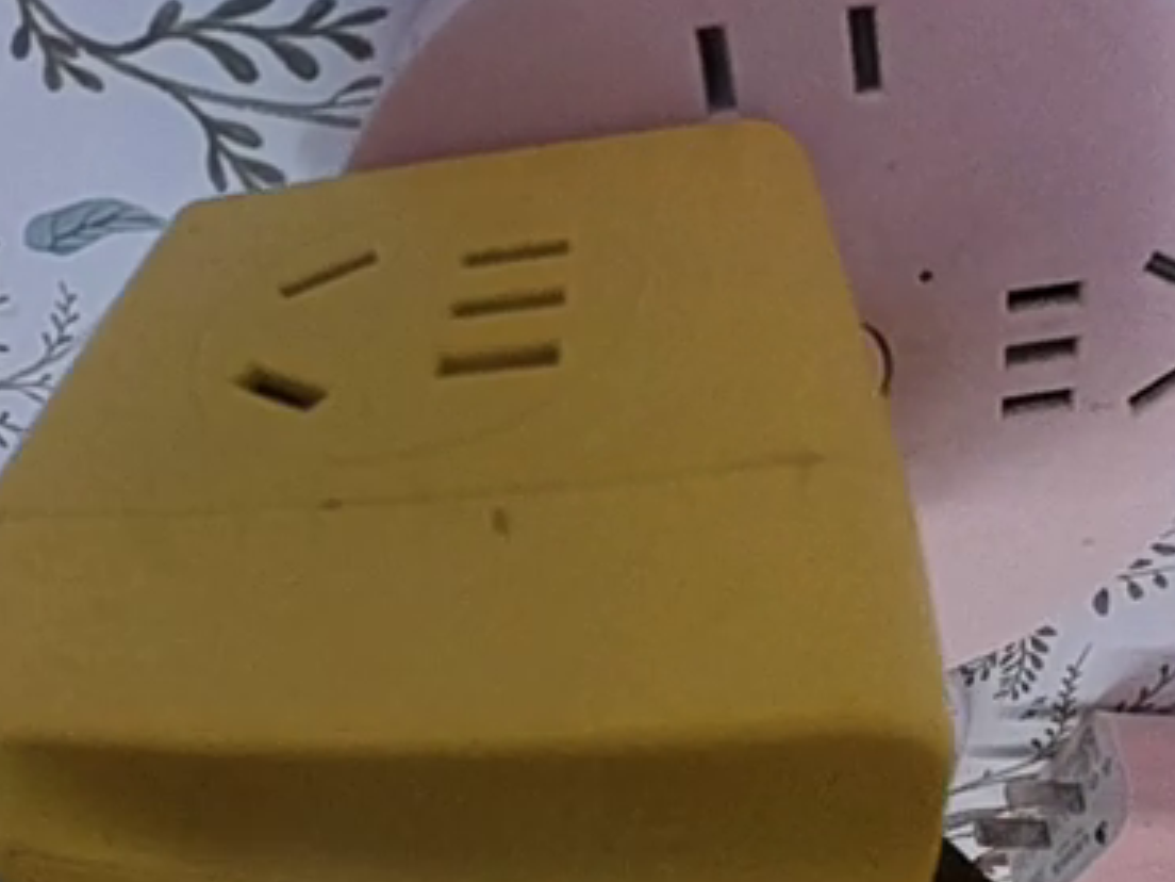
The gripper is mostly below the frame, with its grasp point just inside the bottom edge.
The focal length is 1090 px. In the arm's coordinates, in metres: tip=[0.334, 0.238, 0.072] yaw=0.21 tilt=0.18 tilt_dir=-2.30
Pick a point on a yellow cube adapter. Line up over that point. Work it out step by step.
Yellow cube adapter: at (423, 666)
Spot straight below the gripper: (562, 439)
Gap right in the image ≈ -0.002 m
Gap up in the image ≈ 0.050 m, ignoring height (the point only appears below the landing spot because of the viewpoint)
Image right, in the arm's axes = (cos(yaw), sin(yaw)) = (cos(0.21), sin(0.21)) = (0.978, 0.208)
Image up, in the arm's axes = (-sin(yaw), cos(yaw)) = (-0.208, 0.978)
Move = gap right * image right + gap up * image up = -0.002 * (0.978, 0.208) + 0.050 * (-0.208, 0.978) = (-0.012, 0.048) m
Target = tip + move = (0.334, 0.238) + (-0.012, 0.048) = (0.322, 0.286) m
Distance to move = sqrt((-0.012)^2 + 0.048^2) = 0.049 m
Lined up to begin with (within 0.02 m)? 0.049 >= 0.02, so no
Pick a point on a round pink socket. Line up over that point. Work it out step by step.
Round pink socket: at (1032, 135)
Spot straight below the gripper: (562, 439)
Gap right in the image ≈ 0.045 m
Gap up in the image ≈ 0.057 m
Image right, in the arm's axes = (cos(yaw), sin(yaw)) = (cos(0.21), sin(0.21)) = (0.978, 0.208)
Image up, in the arm's axes = (-sin(yaw), cos(yaw)) = (-0.208, 0.978)
Move = gap right * image right + gap up * image up = 0.045 * (0.978, 0.208) + 0.057 * (-0.208, 0.978) = (0.032, 0.065) m
Target = tip + move = (0.334, 0.238) + (0.032, 0.065) = (0.366, 0.303) m
Distance to move = sqrt(0.032^2 + 0.065^2) = 0.072 m
Lined up to begin with (within 0.02 m)? 0.072 >= 0.02, so no
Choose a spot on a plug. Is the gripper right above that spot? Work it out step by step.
Plug: at (1154, 816)
Spot straight below the gripper: (562, 439)
Gap right in the image ≈ 0.104 m
Gap up in the image ≈ -0.060 m
Image right, in the arm's axes = (cos(yaw), sin(yaw)) = (cos(0.21), sin(0.21)) = (0.978, 0.208)
Image up, in the arm's axes = (-sin(yaw), cos(yaw)) = (-0.208, 0.978)
Move = gap right * image right + gap up * image up = 0.104 * (0.978, 0.208) + (-0.060) * (-0.208, 0.978) = (0.114, -0.037) m
Target = tip + move = (0.334, 0.238) + (0.114, -0.037) = (0.448, 0.201) m
Distance to move = sqrt(0.114^2 + (-0.037)^2) = 0.120 m
Lined up (within 0.02 m)? 0.120 >= 0.02, so no
